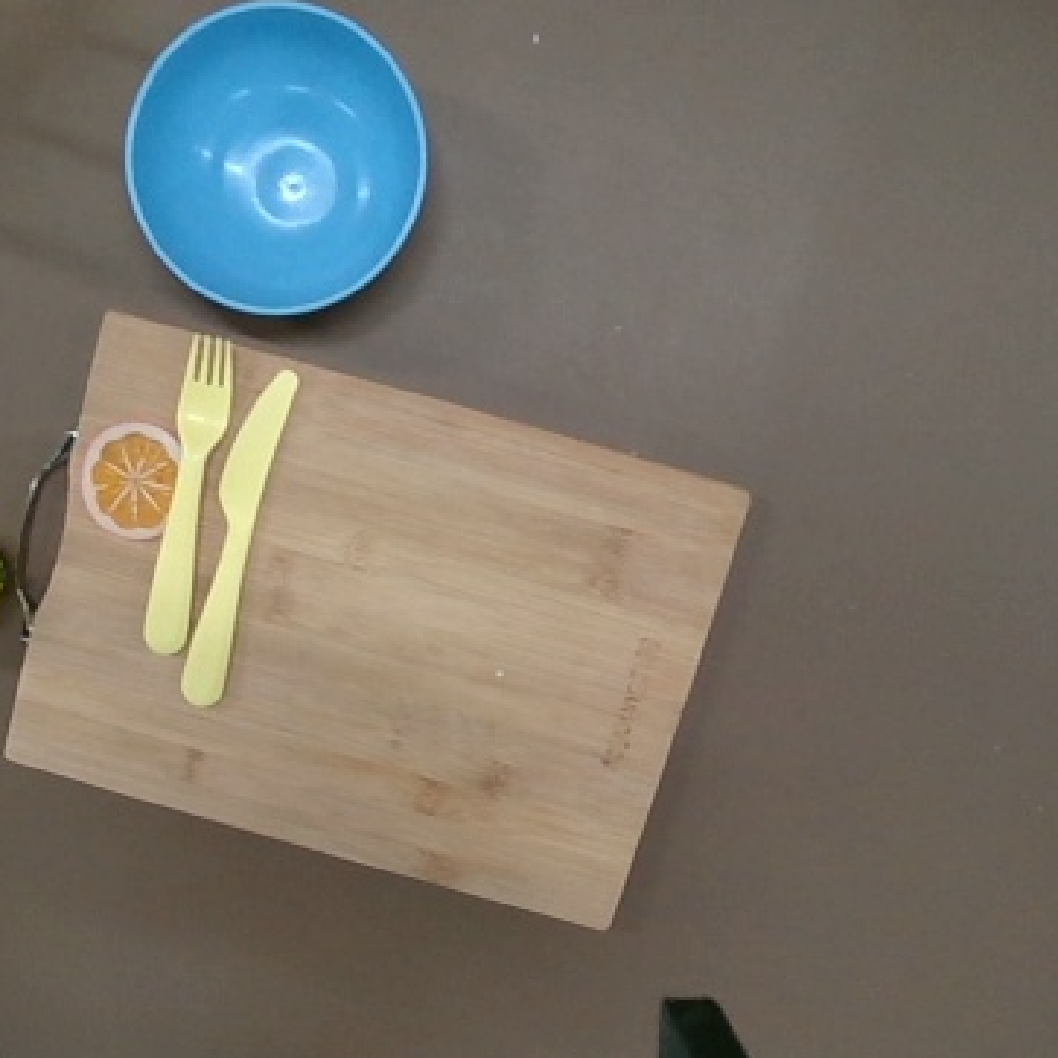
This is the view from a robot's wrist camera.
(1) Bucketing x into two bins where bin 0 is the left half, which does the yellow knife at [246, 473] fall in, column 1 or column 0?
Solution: column 0
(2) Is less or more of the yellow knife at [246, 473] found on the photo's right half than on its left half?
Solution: less
